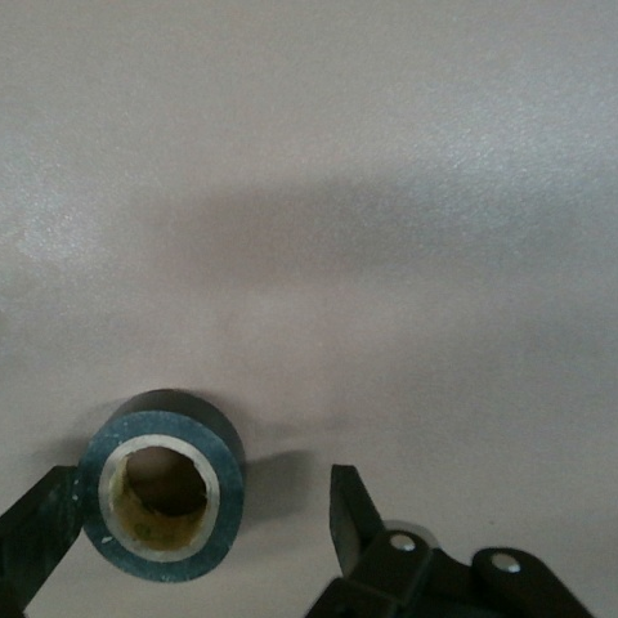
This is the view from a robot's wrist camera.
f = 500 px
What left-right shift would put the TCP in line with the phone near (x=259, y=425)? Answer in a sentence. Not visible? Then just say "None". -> None
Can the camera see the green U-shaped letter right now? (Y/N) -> N
